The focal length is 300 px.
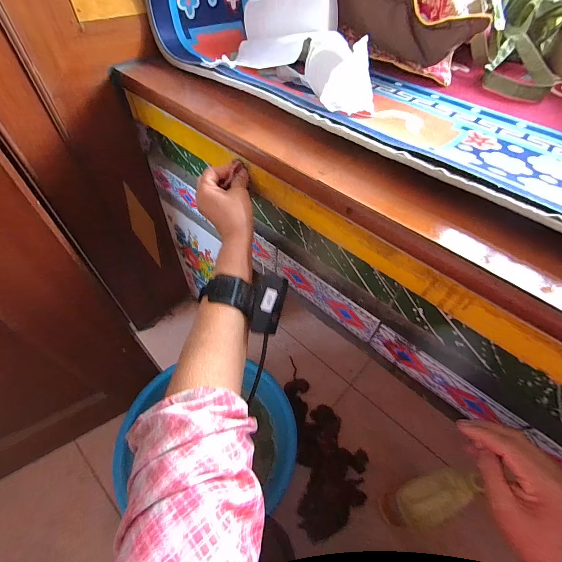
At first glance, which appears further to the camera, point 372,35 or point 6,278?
point 372,35

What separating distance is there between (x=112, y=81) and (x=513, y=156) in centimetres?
65.6

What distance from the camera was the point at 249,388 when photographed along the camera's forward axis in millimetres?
751

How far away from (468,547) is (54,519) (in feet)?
2.95

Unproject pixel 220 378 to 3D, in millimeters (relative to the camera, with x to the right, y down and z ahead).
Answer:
(-62, 100, 302)

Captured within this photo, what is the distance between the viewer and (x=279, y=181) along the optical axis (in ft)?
1.29

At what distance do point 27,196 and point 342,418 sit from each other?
31.58 inches

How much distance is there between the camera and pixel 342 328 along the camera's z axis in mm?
499

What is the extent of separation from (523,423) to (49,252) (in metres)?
0.62

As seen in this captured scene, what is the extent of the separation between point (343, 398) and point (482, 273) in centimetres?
65.4

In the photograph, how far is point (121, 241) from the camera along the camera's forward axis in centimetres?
73.2

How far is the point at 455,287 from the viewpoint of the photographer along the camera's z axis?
30.3 cm

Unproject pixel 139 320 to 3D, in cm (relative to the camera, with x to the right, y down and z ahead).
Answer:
(-43.1, 12.1, 90.4)

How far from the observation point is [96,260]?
2.343 ft

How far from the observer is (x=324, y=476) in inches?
28.15

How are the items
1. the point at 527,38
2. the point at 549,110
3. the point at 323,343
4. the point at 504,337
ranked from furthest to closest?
1. the point at 323,343
2. the point at 527,38
3. the point at 549,110
4. the point at 504,337

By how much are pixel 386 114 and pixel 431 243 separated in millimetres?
274

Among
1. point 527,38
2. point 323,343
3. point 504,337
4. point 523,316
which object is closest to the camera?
point 523,316

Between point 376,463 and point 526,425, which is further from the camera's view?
point 376,463

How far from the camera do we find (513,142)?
433 millimetres

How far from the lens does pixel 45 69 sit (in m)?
0.45

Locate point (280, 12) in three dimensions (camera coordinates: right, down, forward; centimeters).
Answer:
(-0.2, -47.7, 52.8)
